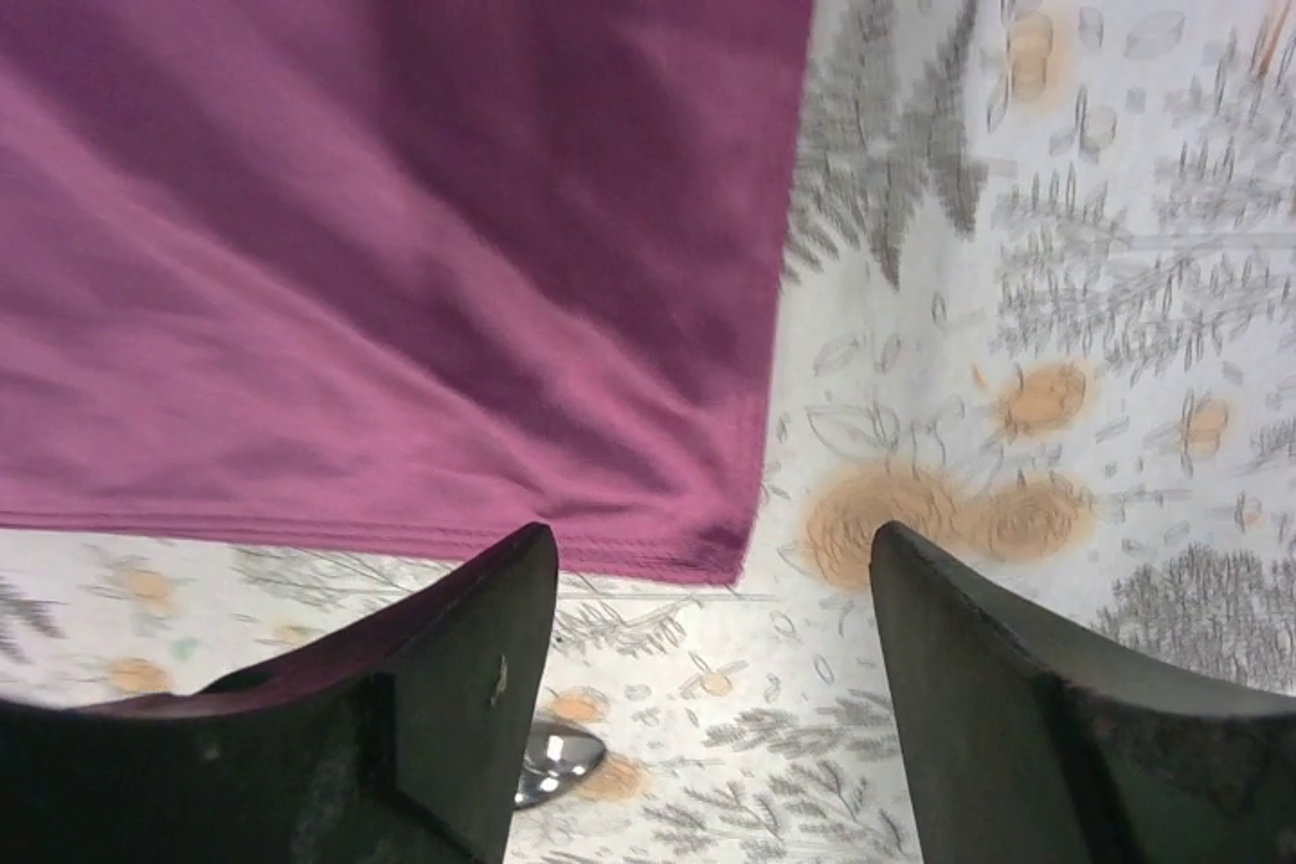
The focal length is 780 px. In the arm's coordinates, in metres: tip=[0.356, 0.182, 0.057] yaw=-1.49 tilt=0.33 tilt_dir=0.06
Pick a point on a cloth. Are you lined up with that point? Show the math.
Cloth: at (362, 256)
Spot straight below the gripper: (712, 406)
Offset right in the picture ≈ -0.078 m
Offset up in the picture ≈ 0.038 m
Picture right, in the arm's axes = (cos(yaw), sin(yaw)) = (cos(-1.49), sin(-1.49)) = (0.081, -0.997)
Picture up, in the arm's axes = (-sin(yaw), cos(yaw)) = (0.997, 0.081)
Move = offset right × picture right + offset up × picture up = -0.078 × (0.081, -0.997) + 0.038 × (0.997, 0.081) = (0.032, 0.081) m
Goal = tip + move = (0.356, 0.182) + (0.032, 0.081) = (0.388, 0.263) m
Distance to move = √(0.032² + 0.081²) = 0.087 m
Lined up (within 0.02 m)? 0.087 ≥ 0.02, so no
